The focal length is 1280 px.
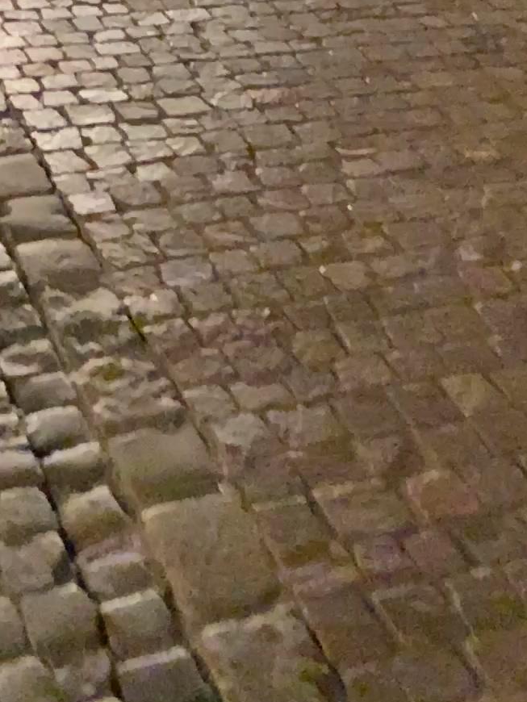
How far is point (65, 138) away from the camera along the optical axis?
296 cm

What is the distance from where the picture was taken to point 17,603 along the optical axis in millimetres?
1759

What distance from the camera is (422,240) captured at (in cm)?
267

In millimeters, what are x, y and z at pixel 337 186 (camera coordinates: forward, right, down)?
(2846, 166, -365)

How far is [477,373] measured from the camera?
2.29 meters

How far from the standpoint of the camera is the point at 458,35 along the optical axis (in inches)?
148

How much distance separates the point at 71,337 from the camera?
7.54 ft

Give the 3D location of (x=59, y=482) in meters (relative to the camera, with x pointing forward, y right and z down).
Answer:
(1.97, -0.31, 0.20)

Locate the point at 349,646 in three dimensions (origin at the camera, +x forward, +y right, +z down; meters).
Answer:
(1.75, 0.11, 0.38)

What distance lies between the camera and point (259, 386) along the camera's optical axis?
2218 millimetres

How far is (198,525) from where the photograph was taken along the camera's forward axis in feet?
6.30

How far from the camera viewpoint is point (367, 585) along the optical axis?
1.84 m
